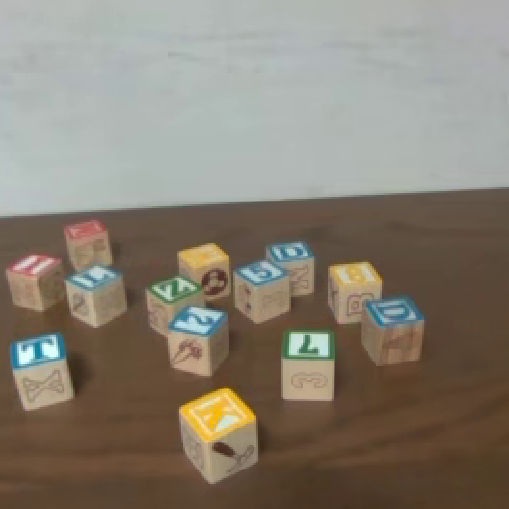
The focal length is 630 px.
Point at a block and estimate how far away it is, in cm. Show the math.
Location: (214, 419)
Endpoints: (204, 398), (236, 472)
Apparent span = sqrt((236 - 204)^2 + (472 - 398)^2) = 81 px
True span ≈ 4.1 cm
Distance from the camera = focal length * true span / apparent span = 630 * 4.1 / 81 = 31.9 cm
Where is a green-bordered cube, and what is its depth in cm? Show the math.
Location: (309, 346)
Endpoints: (308, 330), (308, 400)
Apparent span = 400 - 330 = 70 px
True span ≈ 4.0 cm
Distance from the camera = focal length * true span / apparent span = 630 * 4.0 / 70 = 36.0 cm
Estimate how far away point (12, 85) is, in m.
0.552
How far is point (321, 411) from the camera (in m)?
0.357
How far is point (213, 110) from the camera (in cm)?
57.8
